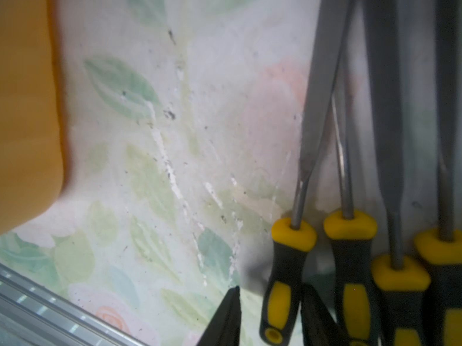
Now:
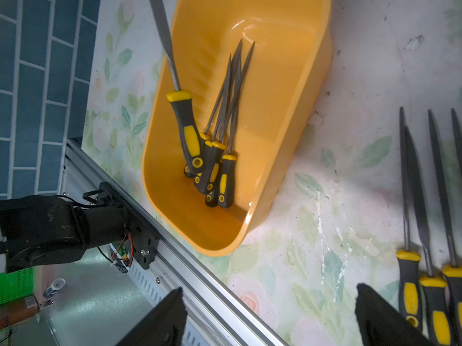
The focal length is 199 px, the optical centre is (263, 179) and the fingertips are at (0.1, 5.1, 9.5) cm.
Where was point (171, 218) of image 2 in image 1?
out of view
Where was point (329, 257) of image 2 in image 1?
[206, 241]
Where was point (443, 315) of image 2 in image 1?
[415, 335]
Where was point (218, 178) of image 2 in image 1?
out of view
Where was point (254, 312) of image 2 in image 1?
[123, 331]
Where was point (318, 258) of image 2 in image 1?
[188, 245]
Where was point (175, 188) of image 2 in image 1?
out of view
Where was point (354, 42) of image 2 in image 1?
out of view
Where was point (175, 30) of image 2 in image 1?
out of view
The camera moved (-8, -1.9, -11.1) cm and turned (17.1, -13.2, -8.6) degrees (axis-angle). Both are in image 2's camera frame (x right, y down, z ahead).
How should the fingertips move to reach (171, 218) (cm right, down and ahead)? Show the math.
In image 1: out of view, so can't triangulate
Depth by eye ≈ 22.0 cm
Right of the camera ≈ -10.2 cm
Down from the camera ≈ 4.0 cm
From the fingertips = (right, down, depth) - fingertips = (-10.2, 4.0, 22.0) - (0.1, 5.1, 9.5) = (-10.3, -1.1, 12.5) cm
Would closing now pinch that exact spot? no
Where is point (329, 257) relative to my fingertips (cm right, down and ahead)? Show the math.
In image 1: (206, 241)
Lens distortion: small
With the camera's turn undone = (206, 241) rotated by (-17.1, 13.2, 8.6) degrees = (235, 303)
Disparity in x = 235 - 329 = -94 px
Pixels from centre = 235 - 263 = -28 px
Depth = (focal length * move right - pixels from centre * move ahead) / disparity = (199 * (-8) - (-28) * (-11.1)) / (-94) = (-1592 - 310.8) / (-94) = -1902.8 / (-94) = 20.2 cm
Right of the camera ≈ 6.8 cm
Down from the camera ≈ 7.4 cm
From the fingertips = (right, down, depth) - fingertips = (6.8, 7.4, 20.2) - (0.1, 5.1, 9.5) = (6.7, 2.3, 10.7) cm
Would closing now pinch that exact spot? no
